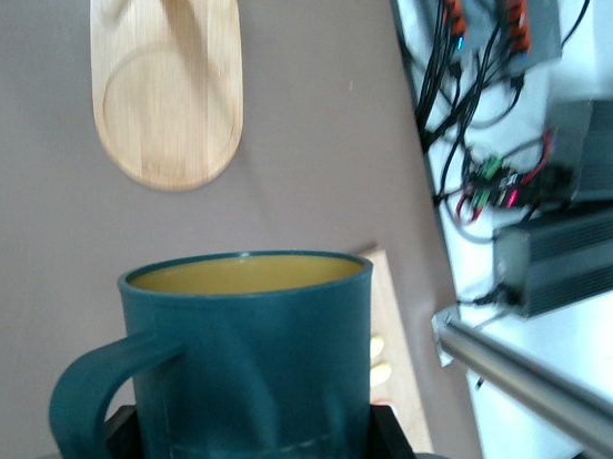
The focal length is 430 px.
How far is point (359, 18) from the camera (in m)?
0.443
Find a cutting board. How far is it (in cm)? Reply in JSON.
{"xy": [166, 55], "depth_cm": 39.0}
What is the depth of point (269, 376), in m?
0.104
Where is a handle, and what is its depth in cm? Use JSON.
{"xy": [84, 390], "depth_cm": 8.9}
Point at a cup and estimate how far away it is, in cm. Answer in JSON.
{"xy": [245, 348], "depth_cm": 10.2}
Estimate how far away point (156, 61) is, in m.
0.388
